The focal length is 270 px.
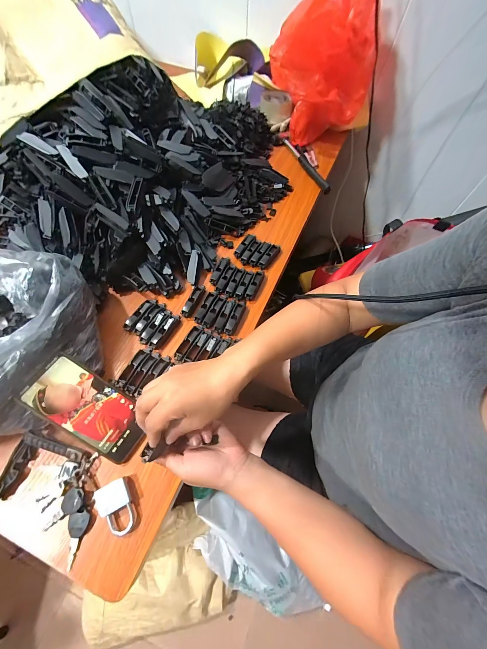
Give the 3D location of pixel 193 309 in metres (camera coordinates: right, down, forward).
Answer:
(-0.090, -0.027, 0.483)

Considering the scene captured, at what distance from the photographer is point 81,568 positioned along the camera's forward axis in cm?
32.4

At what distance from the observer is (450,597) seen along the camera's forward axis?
0.202m

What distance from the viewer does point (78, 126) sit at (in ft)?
1.595

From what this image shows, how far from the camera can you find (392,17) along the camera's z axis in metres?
0.692

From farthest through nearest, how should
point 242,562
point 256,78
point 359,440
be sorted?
point 256,78 > point 242,562 > point 359,440

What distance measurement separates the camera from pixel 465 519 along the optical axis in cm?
18.0

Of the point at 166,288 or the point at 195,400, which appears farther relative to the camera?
the point at 166,288

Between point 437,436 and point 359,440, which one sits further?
point 359,440

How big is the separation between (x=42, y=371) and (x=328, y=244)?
1283 mm

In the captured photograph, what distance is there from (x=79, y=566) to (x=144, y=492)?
100 mm

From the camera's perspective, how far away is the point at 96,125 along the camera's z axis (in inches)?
19.19

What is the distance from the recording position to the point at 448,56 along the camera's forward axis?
0.793m

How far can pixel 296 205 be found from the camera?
0.642m

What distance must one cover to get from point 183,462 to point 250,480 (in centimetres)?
8.0

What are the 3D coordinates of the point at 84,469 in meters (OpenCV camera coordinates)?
(-0.217, 0.198, 0.365)

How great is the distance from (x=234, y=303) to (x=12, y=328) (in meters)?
0.343

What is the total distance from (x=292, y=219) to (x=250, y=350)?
1.408 feet

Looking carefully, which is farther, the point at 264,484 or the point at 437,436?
the point at 264,484

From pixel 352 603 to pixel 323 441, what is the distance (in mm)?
181

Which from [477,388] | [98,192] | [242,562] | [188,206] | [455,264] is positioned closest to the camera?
[477,388]

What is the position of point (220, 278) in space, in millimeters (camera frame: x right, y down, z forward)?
(-43, -87, 503)

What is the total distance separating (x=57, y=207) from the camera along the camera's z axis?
46.1cm
